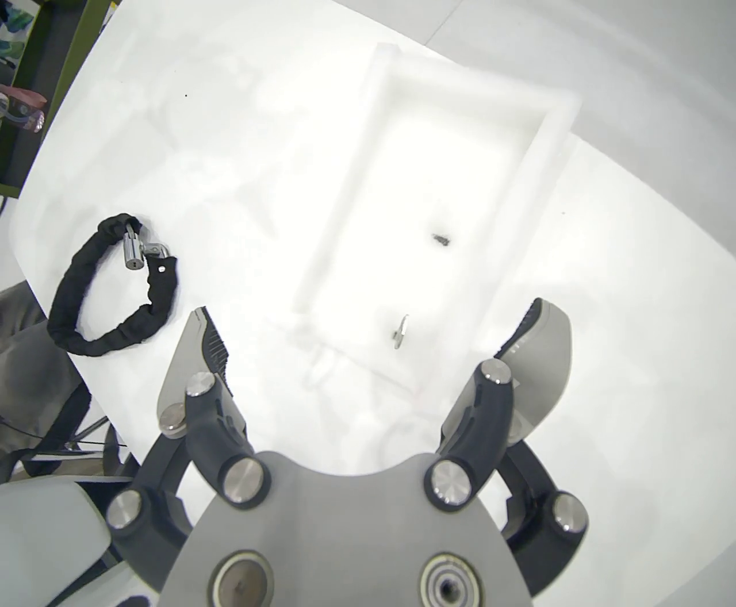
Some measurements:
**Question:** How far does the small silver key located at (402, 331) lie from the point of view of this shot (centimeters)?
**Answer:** Around 24.0 centimeters.

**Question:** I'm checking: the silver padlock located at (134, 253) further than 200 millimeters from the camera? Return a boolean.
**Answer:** True

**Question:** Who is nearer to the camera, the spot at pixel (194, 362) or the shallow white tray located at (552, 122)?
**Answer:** The spot at pixel (194, 362).

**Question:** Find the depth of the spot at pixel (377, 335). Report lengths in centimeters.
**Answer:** Around 25.0 centimeters.

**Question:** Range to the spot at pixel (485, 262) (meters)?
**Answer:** Around 0.217 meters.

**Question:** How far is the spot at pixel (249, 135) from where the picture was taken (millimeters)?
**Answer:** Around 305 millimeters.

